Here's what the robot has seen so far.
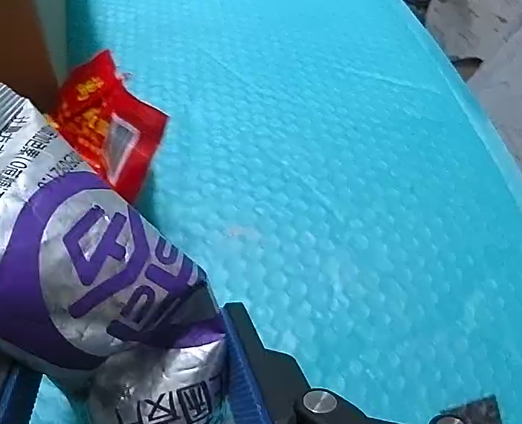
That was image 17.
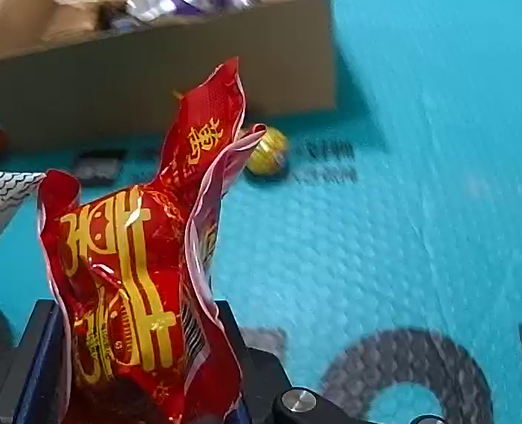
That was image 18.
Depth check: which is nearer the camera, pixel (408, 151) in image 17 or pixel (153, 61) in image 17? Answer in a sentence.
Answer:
The nearer one is pixel (408, 151) in image 17.
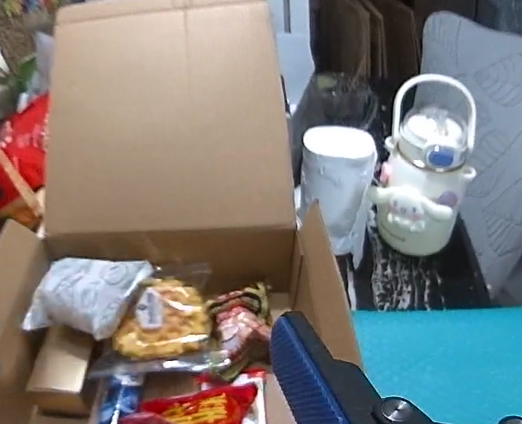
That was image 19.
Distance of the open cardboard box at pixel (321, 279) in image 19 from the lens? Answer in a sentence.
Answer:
The depth is 338 mm.
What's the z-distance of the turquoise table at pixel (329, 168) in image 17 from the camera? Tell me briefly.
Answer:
Approximately 216 mm.
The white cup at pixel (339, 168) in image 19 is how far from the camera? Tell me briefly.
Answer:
Close to 462 mm.
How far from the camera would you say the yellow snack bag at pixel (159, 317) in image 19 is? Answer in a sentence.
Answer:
I'd estimate 357 mm.
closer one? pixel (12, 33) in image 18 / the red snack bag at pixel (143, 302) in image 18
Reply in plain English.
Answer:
The red snack bag at pixel (143, 302) in image 18, by the look of it.
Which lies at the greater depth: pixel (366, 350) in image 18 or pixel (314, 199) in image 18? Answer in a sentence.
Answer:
Pixel (314, 199) in image 18, it's more distant.
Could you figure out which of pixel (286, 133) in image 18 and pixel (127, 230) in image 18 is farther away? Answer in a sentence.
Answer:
It's pixel (286, 133) in image 18.
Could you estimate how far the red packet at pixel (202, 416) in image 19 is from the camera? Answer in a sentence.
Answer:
The depth is 304 mm.
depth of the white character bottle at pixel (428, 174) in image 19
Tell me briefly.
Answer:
Close to 457 mm.
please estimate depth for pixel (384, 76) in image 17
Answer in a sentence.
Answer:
It's 258 mm away.
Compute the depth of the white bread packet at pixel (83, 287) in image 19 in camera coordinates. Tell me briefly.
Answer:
Estimated at 330 mm.
